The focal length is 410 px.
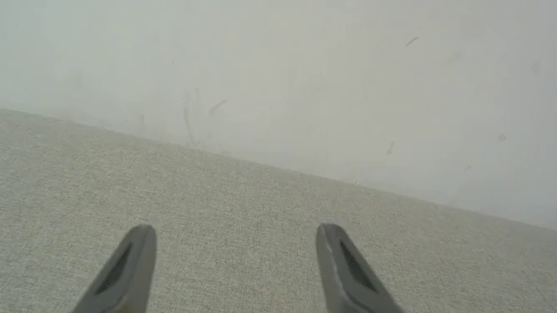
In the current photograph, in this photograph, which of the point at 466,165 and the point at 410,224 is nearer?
the point at 410,224

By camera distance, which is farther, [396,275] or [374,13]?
[374,13]

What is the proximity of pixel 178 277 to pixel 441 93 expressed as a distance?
404mm

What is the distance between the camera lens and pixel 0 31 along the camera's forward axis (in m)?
0.504

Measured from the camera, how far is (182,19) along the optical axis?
48.9cm

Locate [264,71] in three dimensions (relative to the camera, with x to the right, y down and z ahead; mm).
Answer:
(-19, -102, 512)

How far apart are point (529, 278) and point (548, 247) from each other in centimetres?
8.0

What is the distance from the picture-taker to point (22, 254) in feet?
0.730

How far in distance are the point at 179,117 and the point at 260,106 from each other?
109mm

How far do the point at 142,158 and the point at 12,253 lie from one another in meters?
0.154

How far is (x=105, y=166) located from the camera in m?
0.334

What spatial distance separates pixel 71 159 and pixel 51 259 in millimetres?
127

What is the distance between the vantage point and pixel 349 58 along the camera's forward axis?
1.637ft

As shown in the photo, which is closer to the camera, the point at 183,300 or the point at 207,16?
the point at 183,300

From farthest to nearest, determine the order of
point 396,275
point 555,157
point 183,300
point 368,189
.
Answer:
point 555,157 → point 368,189 → point 396,275 → point 183,300

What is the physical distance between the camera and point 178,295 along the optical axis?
0.727 ft

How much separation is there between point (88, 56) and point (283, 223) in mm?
362

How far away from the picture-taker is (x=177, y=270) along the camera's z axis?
0.239 m

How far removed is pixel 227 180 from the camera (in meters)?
0.355

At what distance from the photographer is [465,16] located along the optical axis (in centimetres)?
47.2

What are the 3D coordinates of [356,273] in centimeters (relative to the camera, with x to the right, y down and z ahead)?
(1.7, 2.6, 9.0)

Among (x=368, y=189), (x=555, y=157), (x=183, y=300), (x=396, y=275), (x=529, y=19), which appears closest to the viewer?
(x=183, y=300)

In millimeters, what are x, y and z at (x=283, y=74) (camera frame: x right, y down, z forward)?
(5, -98, 513)
